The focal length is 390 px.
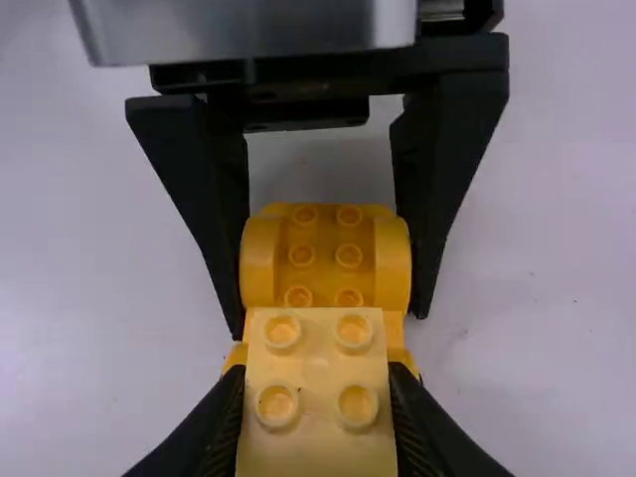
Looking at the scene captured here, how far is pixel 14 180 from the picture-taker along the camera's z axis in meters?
0.193

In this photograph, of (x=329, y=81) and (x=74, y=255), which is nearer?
(x=329, y=81)

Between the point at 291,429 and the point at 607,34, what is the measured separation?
27.1cm

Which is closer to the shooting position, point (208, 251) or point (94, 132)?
point (208, 251)

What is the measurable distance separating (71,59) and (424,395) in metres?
0.275

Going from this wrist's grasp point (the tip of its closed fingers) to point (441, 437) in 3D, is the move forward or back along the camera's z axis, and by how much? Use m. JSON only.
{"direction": "back", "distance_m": 0.035}

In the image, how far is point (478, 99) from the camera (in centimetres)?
9.9

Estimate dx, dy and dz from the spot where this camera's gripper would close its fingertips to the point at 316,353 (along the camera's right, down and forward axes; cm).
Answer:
(-0.1, -0.9, -0.5)

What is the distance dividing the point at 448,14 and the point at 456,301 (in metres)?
0.099

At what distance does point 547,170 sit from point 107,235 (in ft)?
0.664

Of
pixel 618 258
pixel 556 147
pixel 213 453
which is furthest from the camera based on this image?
pixel 556 147

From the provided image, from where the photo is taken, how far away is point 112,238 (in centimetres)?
17.3

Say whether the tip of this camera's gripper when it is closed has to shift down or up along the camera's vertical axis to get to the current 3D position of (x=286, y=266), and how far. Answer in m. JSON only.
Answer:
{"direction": "up", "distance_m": 0.027}

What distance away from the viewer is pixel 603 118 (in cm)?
19.1

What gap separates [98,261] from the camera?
0.553 feet

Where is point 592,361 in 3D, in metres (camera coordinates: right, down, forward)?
(0.098, 0.042, 0.138)

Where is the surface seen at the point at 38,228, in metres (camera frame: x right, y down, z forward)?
(-0.130, -0.007, 0.179)

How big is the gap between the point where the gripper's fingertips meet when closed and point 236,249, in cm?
5.2

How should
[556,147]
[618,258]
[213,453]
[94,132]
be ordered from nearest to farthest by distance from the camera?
1. [213,453]
2. [618,258]
3. [556,147]
4. [94,132]

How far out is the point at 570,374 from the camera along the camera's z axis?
0.448ft

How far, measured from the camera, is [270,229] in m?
0.122

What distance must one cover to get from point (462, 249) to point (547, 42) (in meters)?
0.148

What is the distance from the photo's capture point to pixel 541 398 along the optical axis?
134 mm

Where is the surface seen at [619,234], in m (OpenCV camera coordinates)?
(0.125, -0.004, 0.161)

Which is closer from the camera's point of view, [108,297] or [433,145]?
[433,145]

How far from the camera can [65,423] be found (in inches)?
5.44

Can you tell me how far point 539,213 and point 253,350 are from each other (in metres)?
0.140
